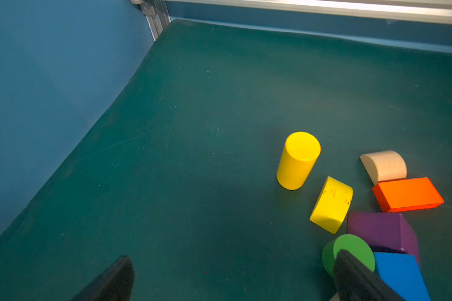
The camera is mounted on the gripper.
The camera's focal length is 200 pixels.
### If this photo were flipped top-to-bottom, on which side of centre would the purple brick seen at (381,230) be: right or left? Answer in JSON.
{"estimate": "right"}

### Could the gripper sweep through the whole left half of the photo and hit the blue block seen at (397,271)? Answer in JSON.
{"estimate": "no"}

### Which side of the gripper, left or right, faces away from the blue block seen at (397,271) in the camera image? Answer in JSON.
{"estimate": "left"}

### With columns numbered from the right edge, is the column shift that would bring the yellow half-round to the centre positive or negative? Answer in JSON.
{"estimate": "positive"}

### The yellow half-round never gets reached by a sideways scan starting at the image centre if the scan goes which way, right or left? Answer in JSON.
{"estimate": "left"}

